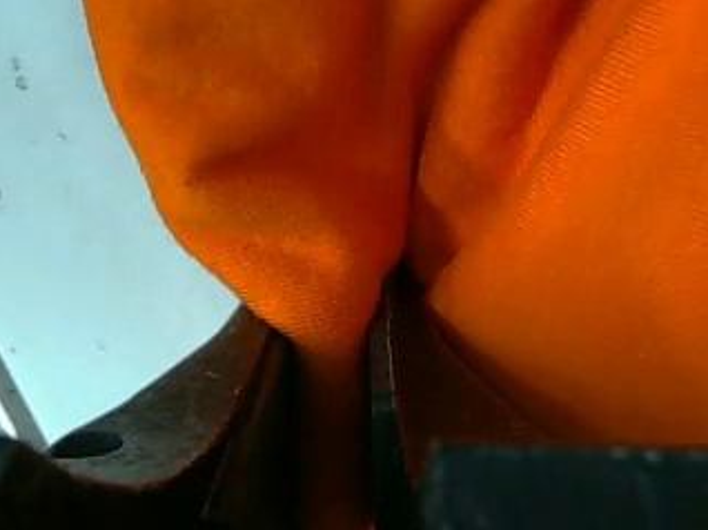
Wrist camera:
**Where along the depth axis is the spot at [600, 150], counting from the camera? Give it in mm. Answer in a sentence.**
The range from the camera to the spot at [600, 150] is 103 mm.

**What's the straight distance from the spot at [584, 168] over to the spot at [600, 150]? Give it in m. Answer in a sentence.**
Measured in 3D, the distance from the spot at [584, 168] to the spot at [600, 150] is 0.003 m.

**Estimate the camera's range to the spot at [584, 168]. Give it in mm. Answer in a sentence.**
Relative to the camera, the spot at [584, 168] sits at a depth of 105 mm.

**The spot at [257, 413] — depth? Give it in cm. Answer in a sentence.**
The estimated depth of the spot at [257, 413] from the camera is 8.7 cm.

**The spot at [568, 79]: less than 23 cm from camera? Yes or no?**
yes

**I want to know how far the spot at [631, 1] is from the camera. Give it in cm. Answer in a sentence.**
The spot at [631, 1] appears at a camera distance of 9.9 cm.

